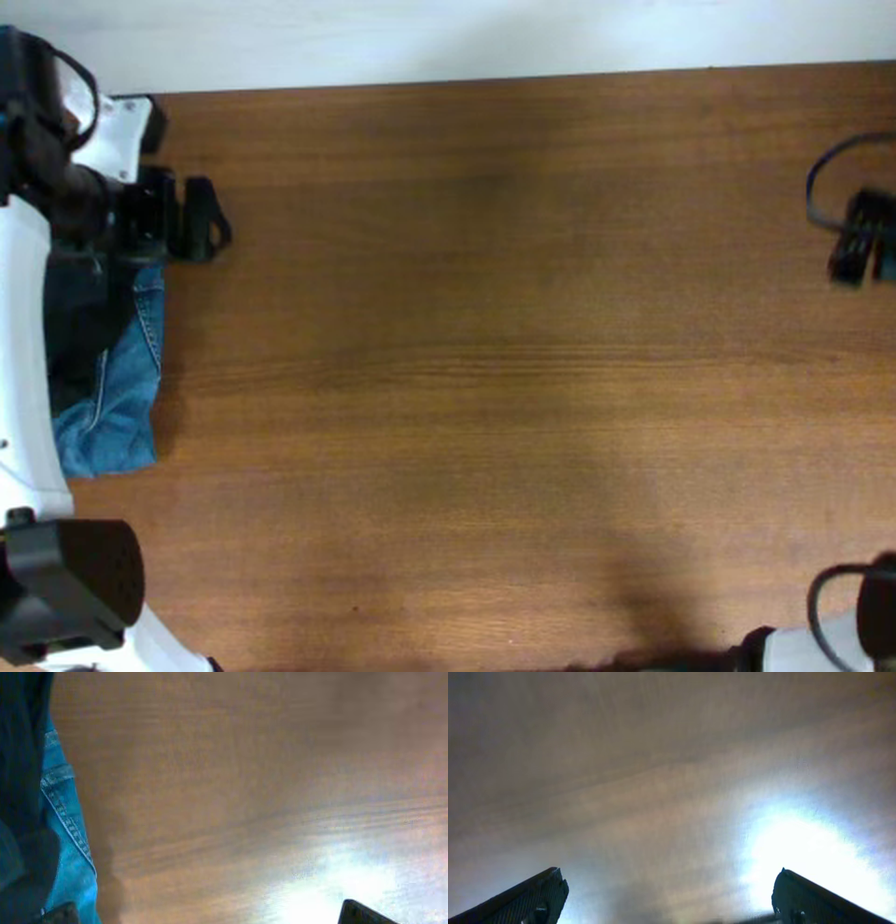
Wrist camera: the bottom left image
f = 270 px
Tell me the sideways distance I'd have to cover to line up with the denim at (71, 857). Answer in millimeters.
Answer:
Left 152 mm.
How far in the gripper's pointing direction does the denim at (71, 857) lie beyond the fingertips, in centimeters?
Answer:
17.1 cm.
